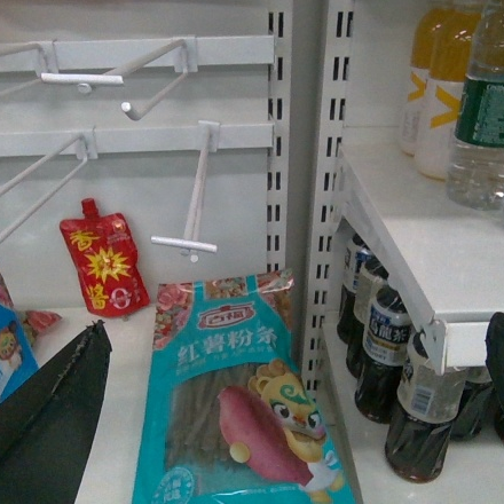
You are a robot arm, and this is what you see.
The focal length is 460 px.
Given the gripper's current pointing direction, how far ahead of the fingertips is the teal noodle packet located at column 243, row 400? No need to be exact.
25 centimeters.
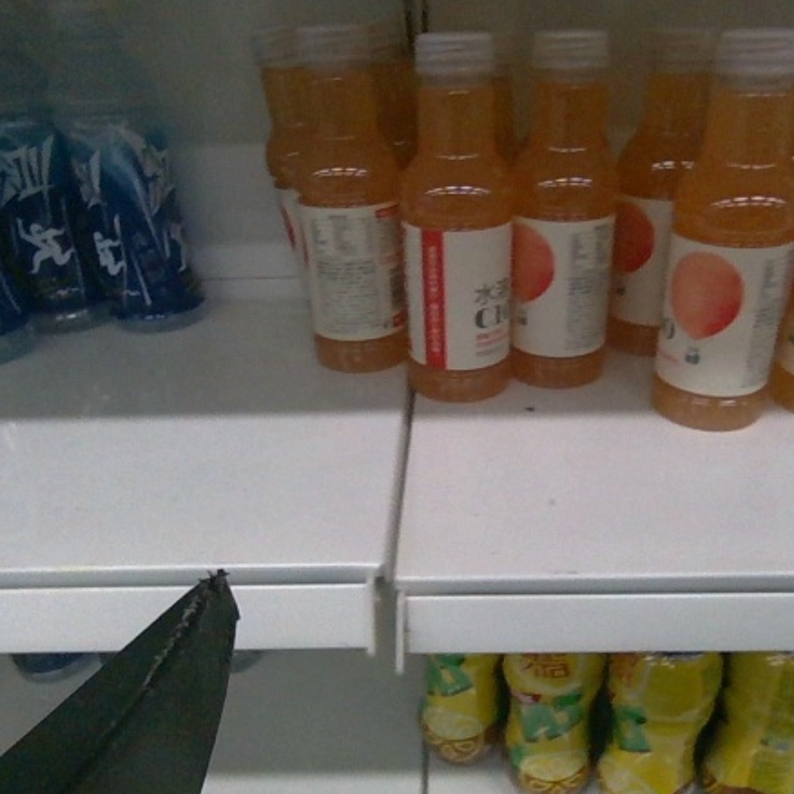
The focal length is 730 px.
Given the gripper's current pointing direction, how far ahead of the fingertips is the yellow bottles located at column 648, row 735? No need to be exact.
22 centimeters.
